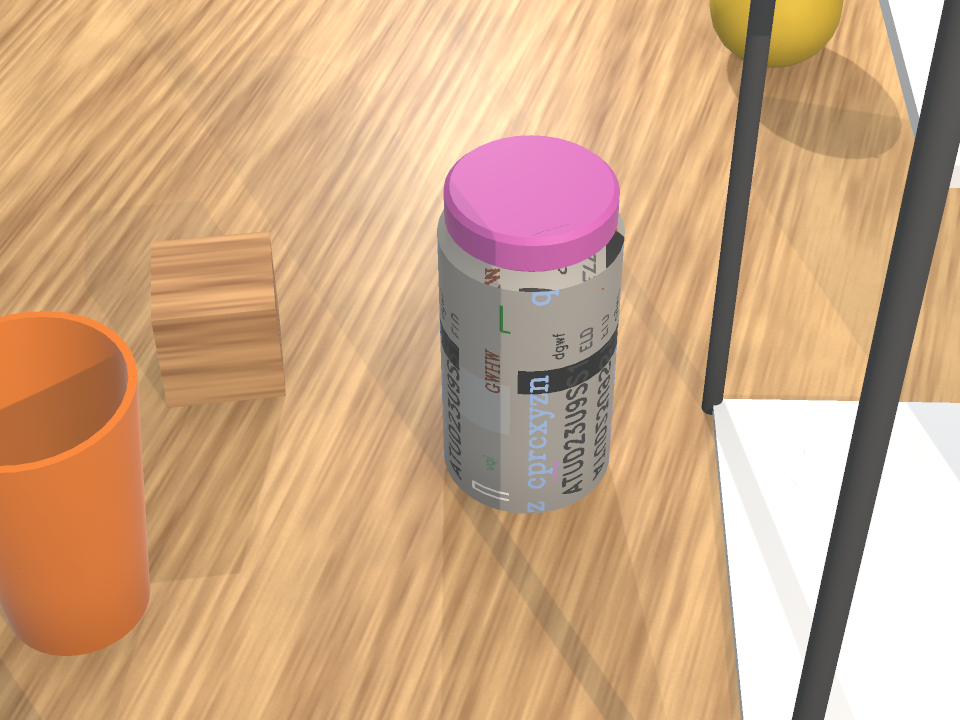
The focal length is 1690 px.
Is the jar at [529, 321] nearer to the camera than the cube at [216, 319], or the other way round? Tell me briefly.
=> The jar is closest.
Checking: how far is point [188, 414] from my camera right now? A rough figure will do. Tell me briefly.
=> I'd say 697 mm.
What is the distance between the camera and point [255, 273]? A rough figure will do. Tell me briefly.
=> Depth: 686 mm.
